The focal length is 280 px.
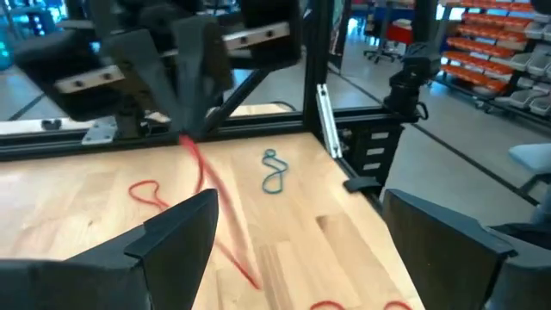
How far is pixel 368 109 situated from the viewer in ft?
2.223

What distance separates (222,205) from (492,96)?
350.7 centimetres

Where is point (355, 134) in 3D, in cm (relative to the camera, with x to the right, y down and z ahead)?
(17.8, -5.3, 64.1)

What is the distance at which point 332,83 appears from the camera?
3329 mm

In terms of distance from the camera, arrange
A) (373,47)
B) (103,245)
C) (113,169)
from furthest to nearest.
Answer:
(373,47), (113,169), (103,245)

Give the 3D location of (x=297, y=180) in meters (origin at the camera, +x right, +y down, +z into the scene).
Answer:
(0.032, 0.037, 0.461)

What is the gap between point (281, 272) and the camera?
0.313 metres

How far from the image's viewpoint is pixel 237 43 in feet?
0.678

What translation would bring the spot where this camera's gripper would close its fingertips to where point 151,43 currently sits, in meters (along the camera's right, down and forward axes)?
(-0.090, -0.092, 0.066)

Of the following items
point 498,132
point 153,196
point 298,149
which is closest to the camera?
point 153,196

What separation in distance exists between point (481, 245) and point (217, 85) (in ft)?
0.601

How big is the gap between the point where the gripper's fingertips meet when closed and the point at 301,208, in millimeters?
300

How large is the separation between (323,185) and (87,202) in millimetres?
352

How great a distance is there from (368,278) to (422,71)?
1.509ft

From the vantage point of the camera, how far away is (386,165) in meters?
0.702

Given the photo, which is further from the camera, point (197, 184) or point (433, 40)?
point (433, 40)

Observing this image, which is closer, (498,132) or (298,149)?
(298,149)

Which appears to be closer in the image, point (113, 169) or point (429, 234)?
point (429, 234)

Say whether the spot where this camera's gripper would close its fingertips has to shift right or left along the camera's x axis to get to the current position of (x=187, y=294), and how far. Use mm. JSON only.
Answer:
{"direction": "left", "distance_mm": 36}

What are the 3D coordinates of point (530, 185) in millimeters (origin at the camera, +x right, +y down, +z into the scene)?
(1659, 182, 1810)

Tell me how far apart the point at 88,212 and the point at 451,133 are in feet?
9.166

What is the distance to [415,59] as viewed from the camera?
0.573 m

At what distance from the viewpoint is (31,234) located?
34.5cm

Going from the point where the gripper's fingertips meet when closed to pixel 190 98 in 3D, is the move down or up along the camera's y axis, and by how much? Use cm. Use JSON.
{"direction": "up", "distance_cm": 5.4}

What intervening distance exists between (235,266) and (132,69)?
23.2cm

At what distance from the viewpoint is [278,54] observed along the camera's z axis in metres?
0.231

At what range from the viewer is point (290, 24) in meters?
0.210
